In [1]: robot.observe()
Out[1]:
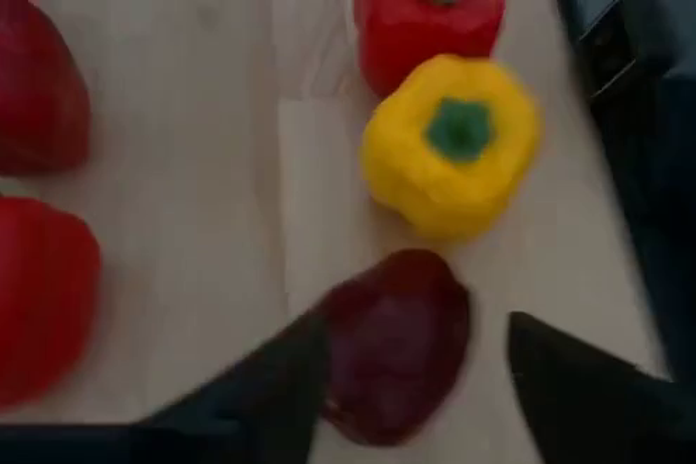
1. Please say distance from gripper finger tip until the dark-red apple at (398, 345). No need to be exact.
About 5 centimeters.
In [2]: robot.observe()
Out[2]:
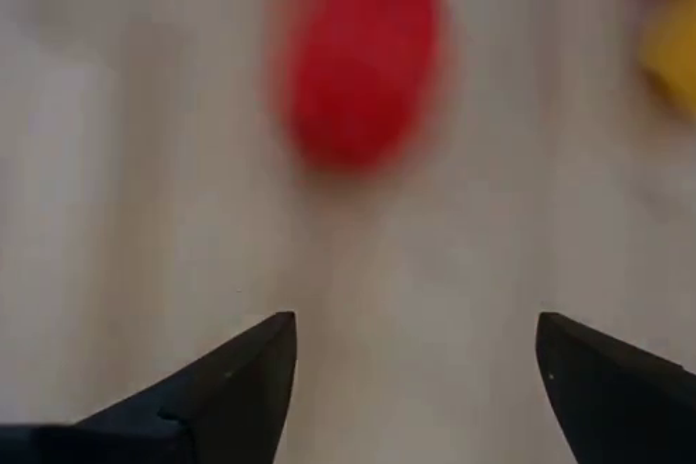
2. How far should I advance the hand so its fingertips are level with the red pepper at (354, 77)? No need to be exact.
About 8 centimeters.
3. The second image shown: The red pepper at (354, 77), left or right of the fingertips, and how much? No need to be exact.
Left: 2 centimeters.
